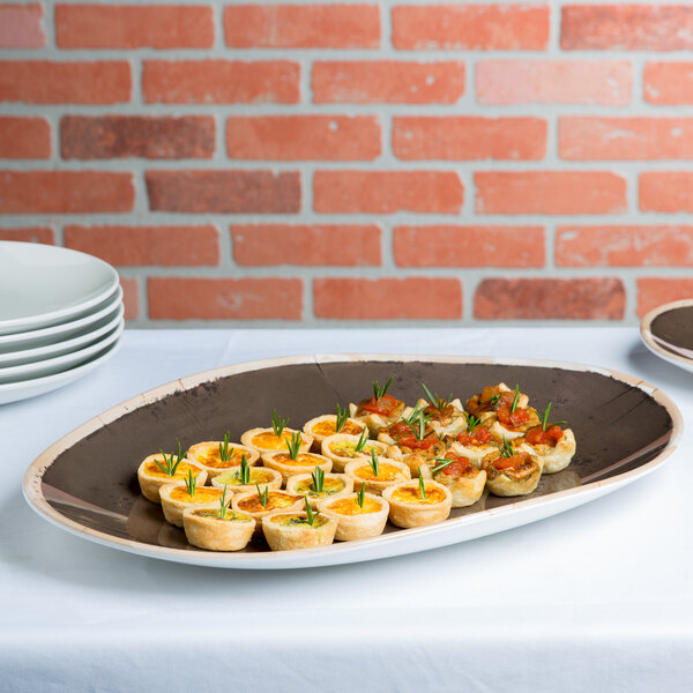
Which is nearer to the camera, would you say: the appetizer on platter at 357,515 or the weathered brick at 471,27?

The appetizer on platter sits closer.

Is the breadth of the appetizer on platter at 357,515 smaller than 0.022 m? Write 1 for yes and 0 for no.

0

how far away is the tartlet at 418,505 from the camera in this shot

Looks like 0.969 m.

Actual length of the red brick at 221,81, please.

0.194 m end to end.

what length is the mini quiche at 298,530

Somewhere around 0.046 m.

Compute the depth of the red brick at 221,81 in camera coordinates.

Roughly 1.846 m.

